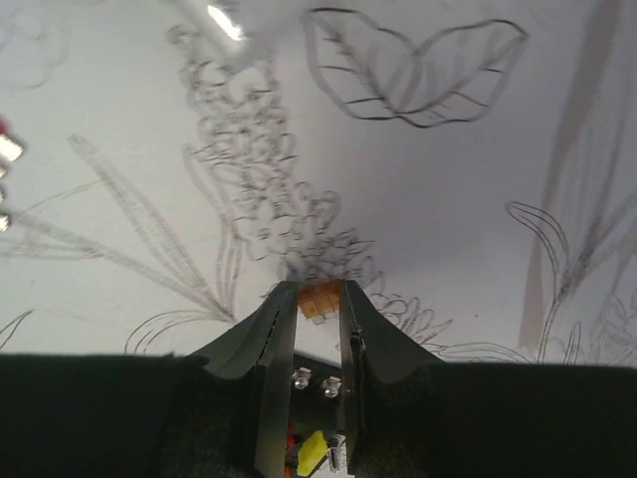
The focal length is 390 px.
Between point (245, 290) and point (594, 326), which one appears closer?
point (245, 290)

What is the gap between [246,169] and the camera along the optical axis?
126 millimetres

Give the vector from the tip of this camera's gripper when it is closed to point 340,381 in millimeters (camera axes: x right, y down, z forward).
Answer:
(14, 45, 26)

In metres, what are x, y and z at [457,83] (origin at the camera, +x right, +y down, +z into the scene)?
(0.042, -0.048, 0.119)

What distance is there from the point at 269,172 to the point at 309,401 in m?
0.102

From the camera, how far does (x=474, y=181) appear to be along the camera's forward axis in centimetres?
13.8

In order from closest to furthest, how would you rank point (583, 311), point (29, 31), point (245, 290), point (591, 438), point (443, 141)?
1. point (591, 438)
2. point (29, 31)
3. point (443, 141)
4. point (245, 290)
5. point (583, 311)

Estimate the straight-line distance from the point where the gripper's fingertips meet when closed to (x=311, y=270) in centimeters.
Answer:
0.7

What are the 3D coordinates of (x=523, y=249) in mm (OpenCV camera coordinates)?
(81, 3, 156)

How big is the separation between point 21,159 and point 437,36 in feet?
0.421

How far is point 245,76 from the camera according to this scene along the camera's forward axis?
0.112 meters

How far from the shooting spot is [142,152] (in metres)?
0.119

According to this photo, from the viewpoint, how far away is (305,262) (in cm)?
14.7

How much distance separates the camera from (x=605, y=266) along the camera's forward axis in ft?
0.544

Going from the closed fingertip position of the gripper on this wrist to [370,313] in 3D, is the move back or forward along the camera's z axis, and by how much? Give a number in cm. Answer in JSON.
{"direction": "back", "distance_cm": 4.3}

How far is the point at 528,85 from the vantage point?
0.122m

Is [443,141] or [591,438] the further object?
[443,141]

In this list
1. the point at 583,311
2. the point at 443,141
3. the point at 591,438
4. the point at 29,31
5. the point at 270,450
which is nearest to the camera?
the point at 591,438

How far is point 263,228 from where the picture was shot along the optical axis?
0.138m

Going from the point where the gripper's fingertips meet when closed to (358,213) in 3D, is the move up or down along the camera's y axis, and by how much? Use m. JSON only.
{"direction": "up", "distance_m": 0.028}

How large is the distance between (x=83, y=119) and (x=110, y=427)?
10.9 cm

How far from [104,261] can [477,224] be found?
136mm

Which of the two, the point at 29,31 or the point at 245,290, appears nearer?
the point at 29,31

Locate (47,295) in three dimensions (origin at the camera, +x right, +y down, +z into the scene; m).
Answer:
(-0.100, 0.020, 0.141)

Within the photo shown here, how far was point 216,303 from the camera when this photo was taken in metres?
0.152

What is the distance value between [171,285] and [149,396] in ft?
0.396

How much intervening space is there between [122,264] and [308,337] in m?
0.078
